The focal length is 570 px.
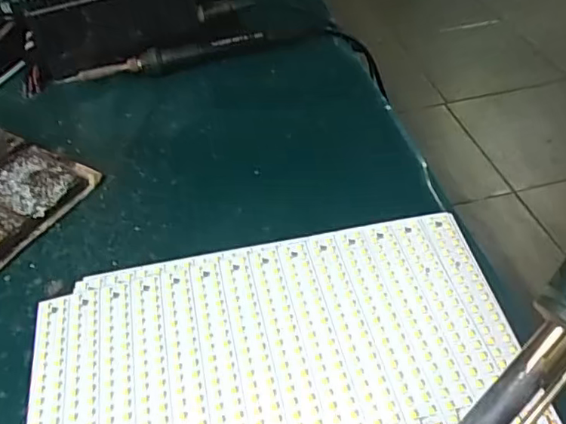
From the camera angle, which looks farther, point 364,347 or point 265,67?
point 265,67

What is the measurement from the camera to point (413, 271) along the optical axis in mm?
332

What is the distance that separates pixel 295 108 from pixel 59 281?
0.224 m

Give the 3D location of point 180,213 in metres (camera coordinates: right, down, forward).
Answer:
(-0.072, 0.001, 0.403)

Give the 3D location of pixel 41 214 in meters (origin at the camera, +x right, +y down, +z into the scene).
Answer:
(-0.165, 0.002, 0.390)

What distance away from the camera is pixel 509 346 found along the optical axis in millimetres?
295

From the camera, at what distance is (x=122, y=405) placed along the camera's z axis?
0.287m

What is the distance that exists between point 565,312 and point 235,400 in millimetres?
160

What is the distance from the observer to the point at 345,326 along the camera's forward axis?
1.013 feet

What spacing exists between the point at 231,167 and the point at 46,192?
131 millimetres

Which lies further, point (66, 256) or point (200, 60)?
point (200, 60)

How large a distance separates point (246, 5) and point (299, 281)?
0.307 meters

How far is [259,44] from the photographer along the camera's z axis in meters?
0.527

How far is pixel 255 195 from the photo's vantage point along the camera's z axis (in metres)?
0.406

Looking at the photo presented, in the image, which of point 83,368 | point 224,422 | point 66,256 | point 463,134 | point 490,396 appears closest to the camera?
point 490,396

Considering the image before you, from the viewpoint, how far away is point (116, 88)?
0.506m

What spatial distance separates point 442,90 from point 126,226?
141.9cm

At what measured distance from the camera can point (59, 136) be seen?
466mm

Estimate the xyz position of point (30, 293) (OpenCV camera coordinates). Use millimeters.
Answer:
(-159, 52, 362)

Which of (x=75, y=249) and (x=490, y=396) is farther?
(x=75, y=249)

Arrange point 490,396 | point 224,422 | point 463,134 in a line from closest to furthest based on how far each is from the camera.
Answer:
point 490,396
point 224,422
point 463,134

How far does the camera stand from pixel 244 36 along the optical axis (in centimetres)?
52.4

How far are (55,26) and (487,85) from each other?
4.614 ft
